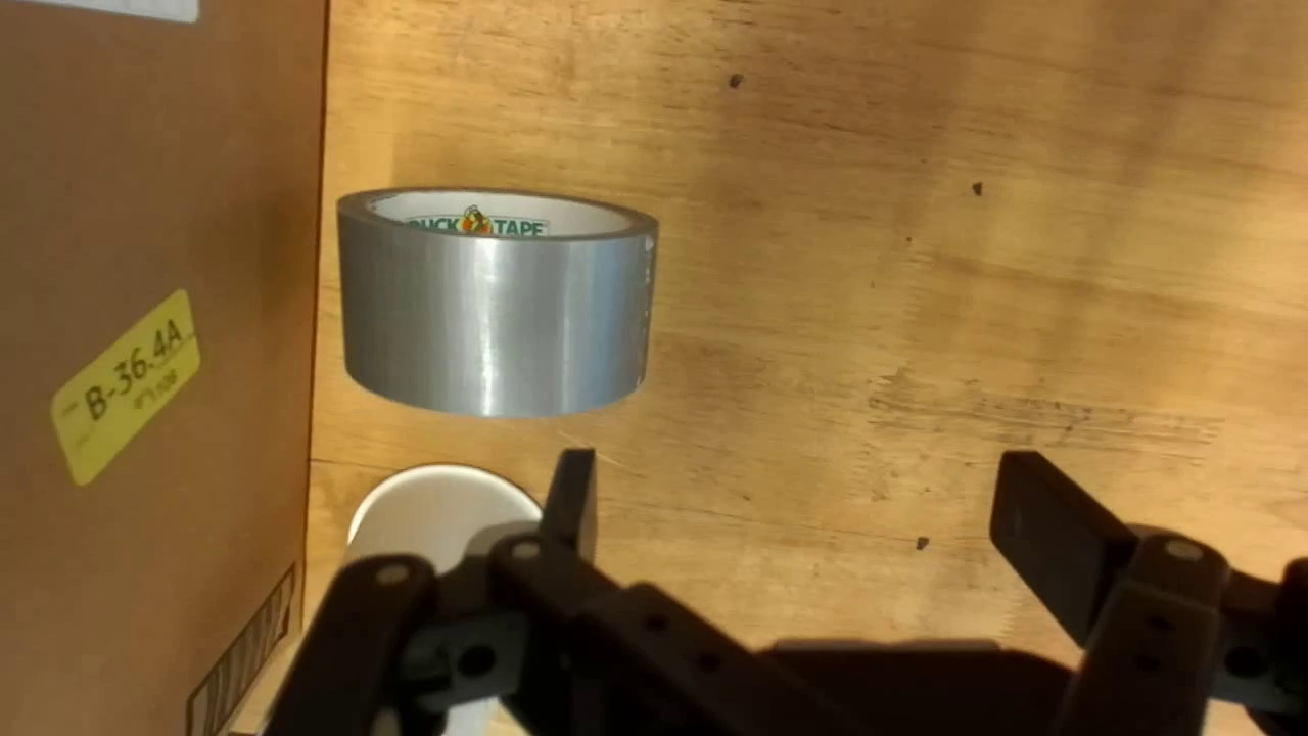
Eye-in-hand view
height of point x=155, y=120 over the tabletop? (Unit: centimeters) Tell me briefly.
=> Its height is 9.0 centimetres.
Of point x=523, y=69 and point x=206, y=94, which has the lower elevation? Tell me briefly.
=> It's point x=523, y=69.
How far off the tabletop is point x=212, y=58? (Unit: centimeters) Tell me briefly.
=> Its height is 6.7 centimetres.
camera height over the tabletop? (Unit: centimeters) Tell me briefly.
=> It's 26.9 centimetres up.
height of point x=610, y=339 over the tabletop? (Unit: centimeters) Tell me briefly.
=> It's 7.7 centimetres up.
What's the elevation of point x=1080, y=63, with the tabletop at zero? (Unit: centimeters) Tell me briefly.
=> It's 0.0 centimetres up.
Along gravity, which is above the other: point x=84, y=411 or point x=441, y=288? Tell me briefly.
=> It's point x=84, y=411.
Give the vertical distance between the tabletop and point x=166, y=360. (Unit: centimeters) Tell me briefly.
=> It's 8.8 centimetres up.
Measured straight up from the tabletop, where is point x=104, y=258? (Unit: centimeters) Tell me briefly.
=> It's 10.9 centimetres up.
